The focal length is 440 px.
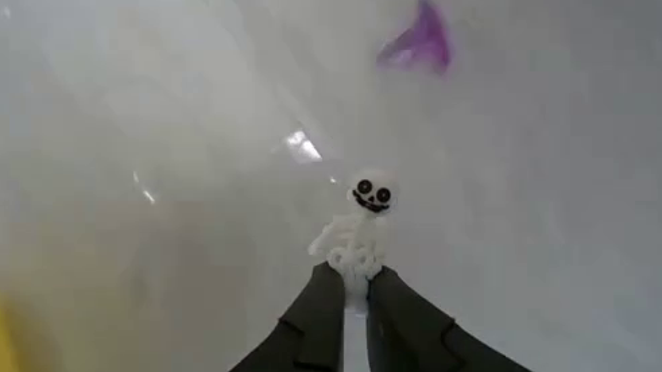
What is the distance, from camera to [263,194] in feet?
0.463

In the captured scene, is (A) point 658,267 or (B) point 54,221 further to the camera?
(A) point 658,267

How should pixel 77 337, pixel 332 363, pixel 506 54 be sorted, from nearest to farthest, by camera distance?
1. pixel 332 363
2. pixel 77 337
3. pixel 506 54

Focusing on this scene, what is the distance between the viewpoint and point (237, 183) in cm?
14.0

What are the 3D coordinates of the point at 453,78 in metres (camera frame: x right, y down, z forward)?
(0.041, -0.036, 0.150)

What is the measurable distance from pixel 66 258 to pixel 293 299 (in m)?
0.073

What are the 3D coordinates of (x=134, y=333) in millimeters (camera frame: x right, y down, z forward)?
(-63, 47, 134)

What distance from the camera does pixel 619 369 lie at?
155 mm

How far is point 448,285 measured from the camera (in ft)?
0.485

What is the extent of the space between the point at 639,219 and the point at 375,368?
12.7 centimetres

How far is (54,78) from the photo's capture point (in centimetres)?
13.5

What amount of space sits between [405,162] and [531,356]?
3.20 inches

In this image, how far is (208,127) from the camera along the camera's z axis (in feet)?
0.458

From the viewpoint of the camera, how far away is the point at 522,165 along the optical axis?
0.500 ft

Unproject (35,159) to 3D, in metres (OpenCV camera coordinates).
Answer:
(-0.093, -0.008, 0.133)

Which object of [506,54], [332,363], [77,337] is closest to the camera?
[332,363]

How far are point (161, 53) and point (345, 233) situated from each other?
3.26 inches

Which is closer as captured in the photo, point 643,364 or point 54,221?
point 54,221

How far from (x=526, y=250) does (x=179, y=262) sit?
11.7cm

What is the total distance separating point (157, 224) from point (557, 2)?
0.155 m

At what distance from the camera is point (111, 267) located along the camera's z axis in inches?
5.29

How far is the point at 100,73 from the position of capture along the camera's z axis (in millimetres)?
136
